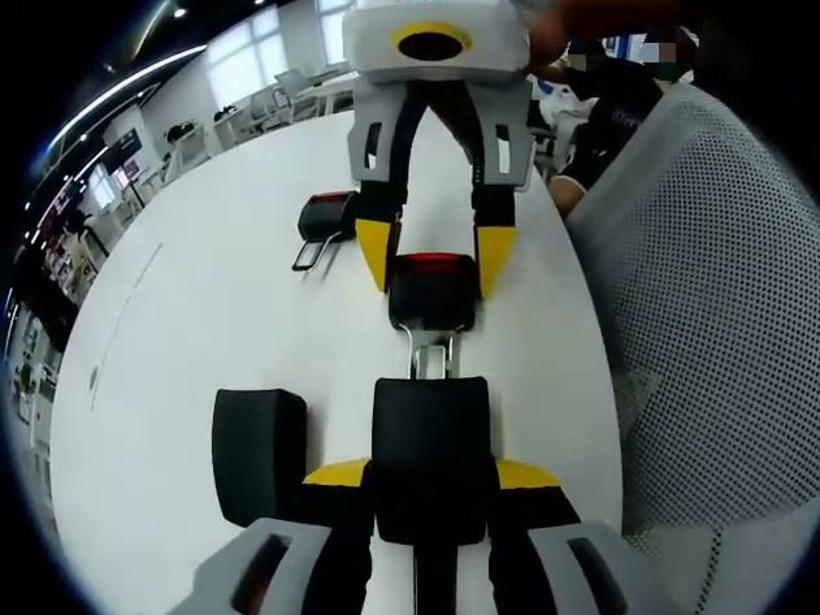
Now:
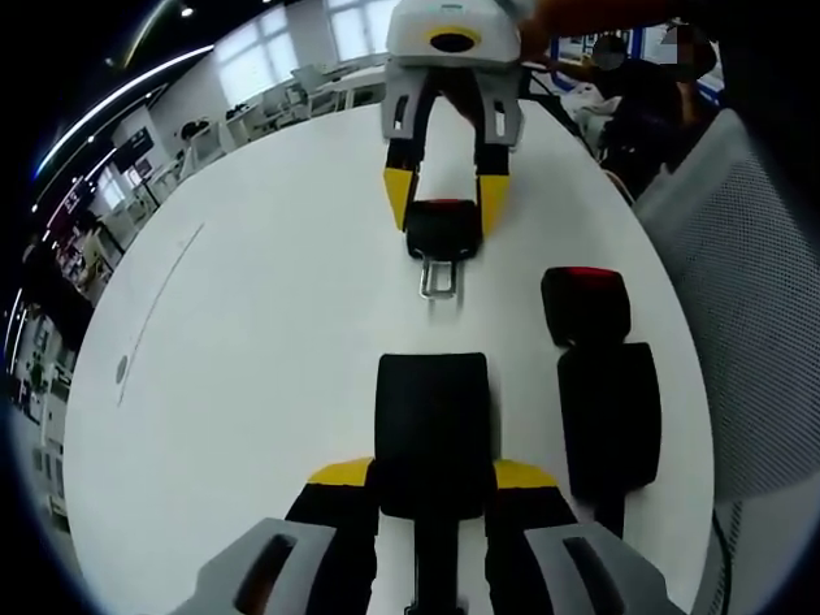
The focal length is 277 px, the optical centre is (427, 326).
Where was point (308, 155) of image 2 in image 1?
[251, 172]
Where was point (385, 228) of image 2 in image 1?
[280, 251]
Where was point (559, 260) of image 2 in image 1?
hidden
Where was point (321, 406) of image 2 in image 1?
[206, 415]
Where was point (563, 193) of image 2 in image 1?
hidden
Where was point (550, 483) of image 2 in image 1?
on the gripper
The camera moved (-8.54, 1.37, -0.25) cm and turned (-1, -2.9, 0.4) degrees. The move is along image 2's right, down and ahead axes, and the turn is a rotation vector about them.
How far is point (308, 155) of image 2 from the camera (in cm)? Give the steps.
In image 1: (251, 172)
Lens distortion: too large to triangulate
Depth ≈ 34.6 cm
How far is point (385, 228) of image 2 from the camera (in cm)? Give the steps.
In image 1: (280, 251)
Lens distortion: too large to triangulate
Depth ≈ 22.3 cm
